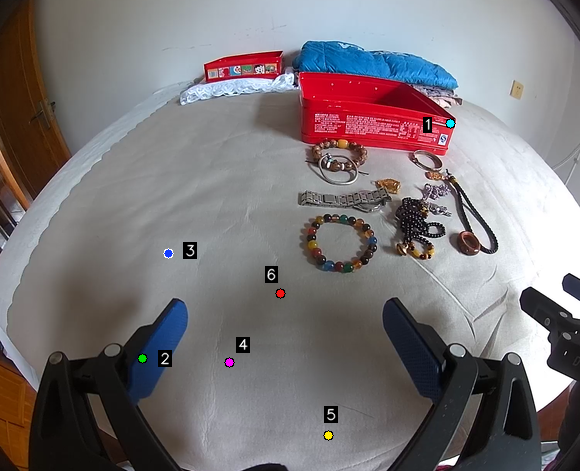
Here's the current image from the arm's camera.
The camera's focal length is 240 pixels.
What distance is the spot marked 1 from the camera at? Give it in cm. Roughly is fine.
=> 28
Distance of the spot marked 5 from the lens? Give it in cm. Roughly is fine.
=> 11
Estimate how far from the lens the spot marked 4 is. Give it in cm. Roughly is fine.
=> 14
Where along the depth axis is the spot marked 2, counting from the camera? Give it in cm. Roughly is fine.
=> 6
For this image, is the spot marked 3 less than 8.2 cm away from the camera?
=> No
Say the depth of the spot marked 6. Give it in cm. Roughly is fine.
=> 18
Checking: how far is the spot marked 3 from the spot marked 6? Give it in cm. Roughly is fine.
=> 11
